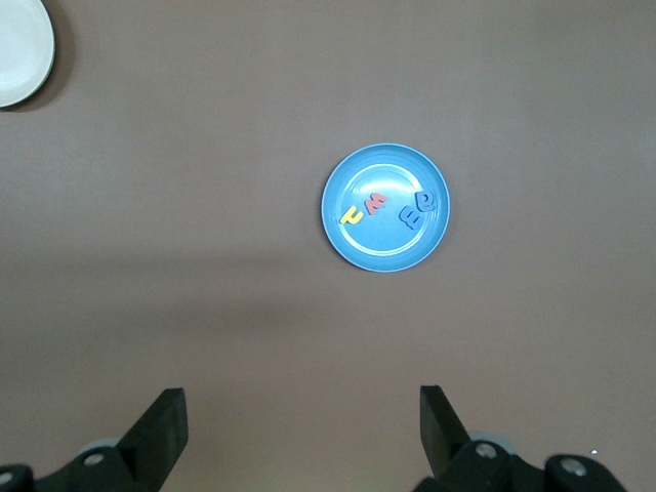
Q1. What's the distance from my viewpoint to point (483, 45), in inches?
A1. Roughly 23.8 inches.

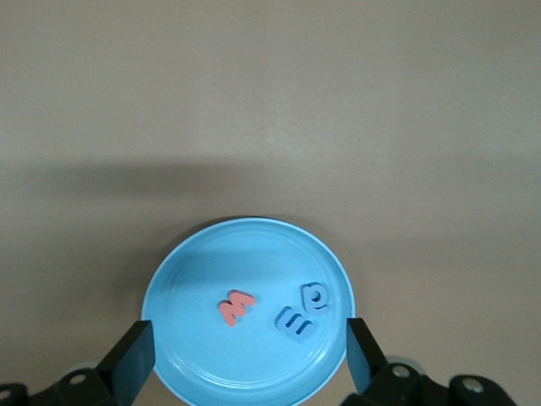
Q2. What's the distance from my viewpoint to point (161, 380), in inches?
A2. Roughly 12.7 inches.

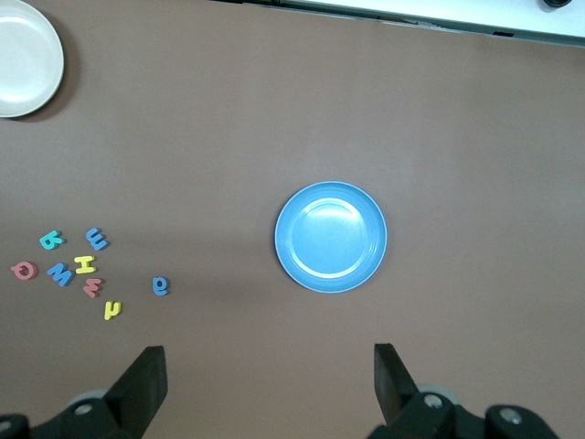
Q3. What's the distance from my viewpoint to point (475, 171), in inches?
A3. Roughly 25.5 inches.

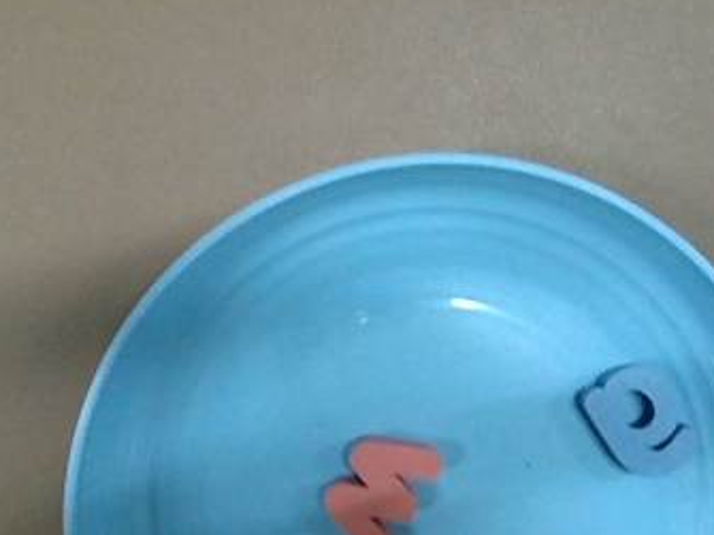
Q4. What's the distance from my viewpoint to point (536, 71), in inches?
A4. Roughly 9.1 inches.

